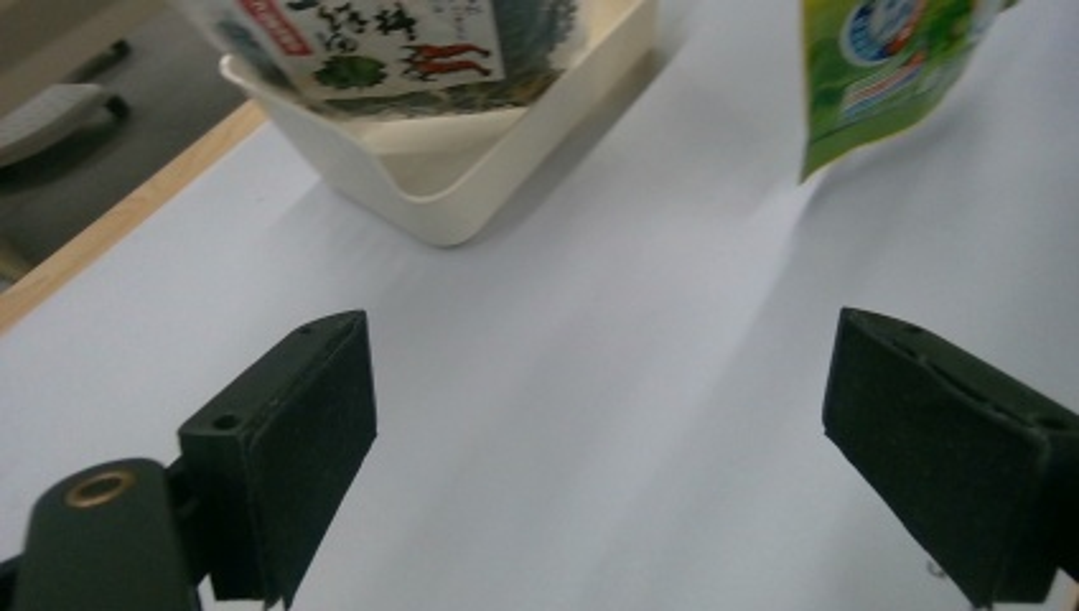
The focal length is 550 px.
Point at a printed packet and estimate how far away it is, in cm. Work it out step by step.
Pixel: (410, 57)
Edge pixels: (240, 58), (563, 58)
Size in pixels = 563 − 240 = 323 px
True size ≈ 14.9 cm
Depth = focal length × true size / size in pixels = 550 × 14.9 / 323 = 25.4 cm
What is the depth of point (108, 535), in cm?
5.5
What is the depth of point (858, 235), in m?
0.271
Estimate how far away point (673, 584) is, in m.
0.207
